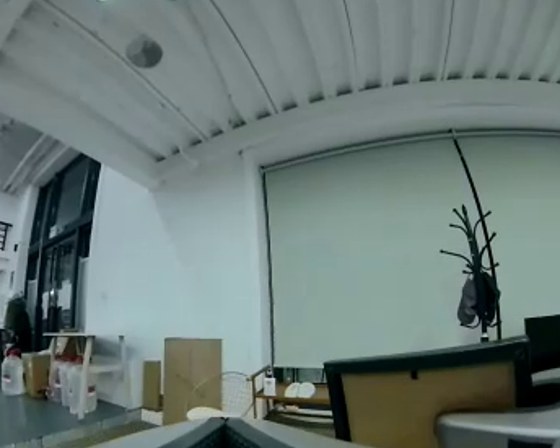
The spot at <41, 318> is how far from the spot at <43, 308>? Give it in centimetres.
Close to 21 cm.

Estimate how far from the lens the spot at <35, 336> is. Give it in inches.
It's roughly 119 in from the lens.

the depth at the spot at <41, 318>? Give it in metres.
The depth is 3.19 m.

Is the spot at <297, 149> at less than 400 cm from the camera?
Yes

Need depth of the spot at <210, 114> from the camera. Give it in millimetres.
It's 2248 mm away.

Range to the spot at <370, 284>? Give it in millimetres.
The depth is 1869 mm.

